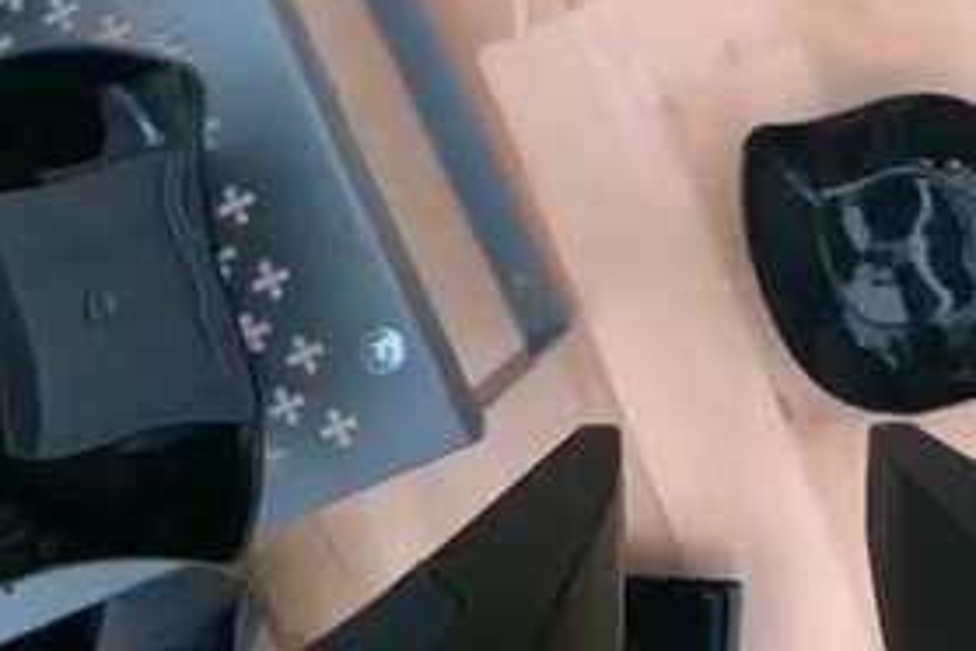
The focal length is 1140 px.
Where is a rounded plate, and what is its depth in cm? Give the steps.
Pixel: (911, 260)
Edges: (879, 104), (941, 409)
Size in pixels = sqrt((941 - 879)^2 + (409 - 104)^2) = 311 px
True size ≈ 9.2 cm
Depth = focal length * true size / size in pixels = 1140 * 9.2 / 311 = 33.7 cm
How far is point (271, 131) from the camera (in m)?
0.219
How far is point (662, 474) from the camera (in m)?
0.363
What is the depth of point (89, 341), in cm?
20.1
